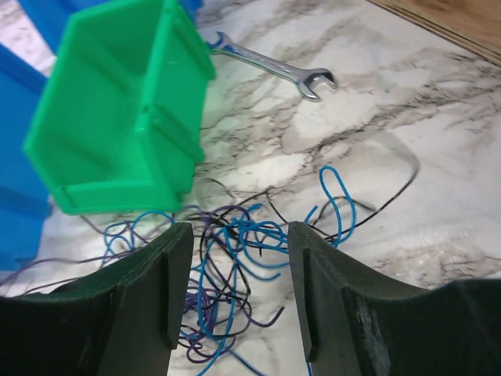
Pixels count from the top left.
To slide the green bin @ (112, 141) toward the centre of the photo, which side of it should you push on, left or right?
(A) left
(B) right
A
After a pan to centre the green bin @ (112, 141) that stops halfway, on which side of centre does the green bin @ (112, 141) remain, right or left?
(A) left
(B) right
A
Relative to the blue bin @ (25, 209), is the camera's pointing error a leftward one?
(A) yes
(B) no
B
